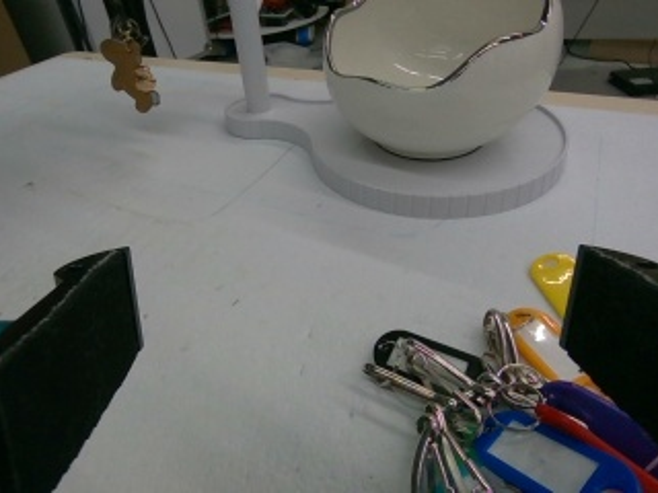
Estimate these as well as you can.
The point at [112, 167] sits 34 centimetres from the camera.
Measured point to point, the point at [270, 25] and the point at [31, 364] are 290 centimetres apart.
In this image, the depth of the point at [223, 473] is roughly 15 centimetres.
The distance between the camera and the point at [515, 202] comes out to 26 centimetres.
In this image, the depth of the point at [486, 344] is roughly 19 centimetres.
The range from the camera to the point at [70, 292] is 7 centimetres.
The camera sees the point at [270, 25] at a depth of 262 centimetres.
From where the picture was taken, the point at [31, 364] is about 6 centimetres away.
